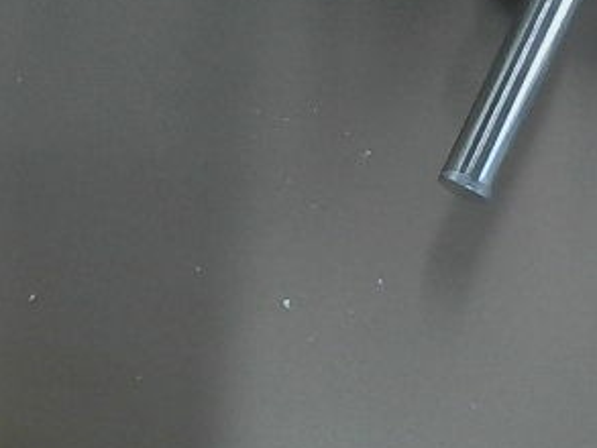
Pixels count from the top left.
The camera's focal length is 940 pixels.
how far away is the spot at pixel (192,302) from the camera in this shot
Roughly 37.0 centimetres from the viewpoint.

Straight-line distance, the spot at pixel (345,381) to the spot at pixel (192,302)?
6.7 centimetres or so.

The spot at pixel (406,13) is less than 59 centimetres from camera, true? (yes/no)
yes

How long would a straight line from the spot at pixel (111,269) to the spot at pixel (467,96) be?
Approximately 15.3 centimetres.

